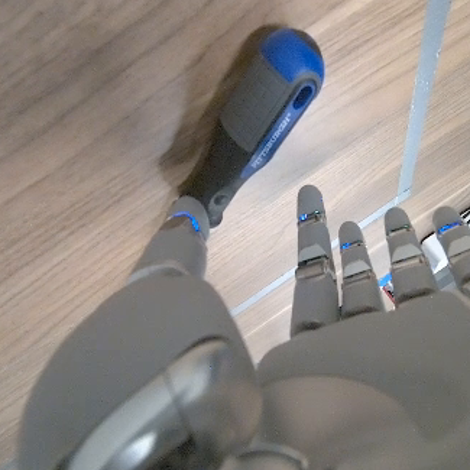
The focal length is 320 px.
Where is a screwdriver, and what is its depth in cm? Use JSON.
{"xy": [276, 88], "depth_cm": 14.3}
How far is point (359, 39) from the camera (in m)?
0.182
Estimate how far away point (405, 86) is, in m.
0.233
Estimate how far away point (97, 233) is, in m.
0.189
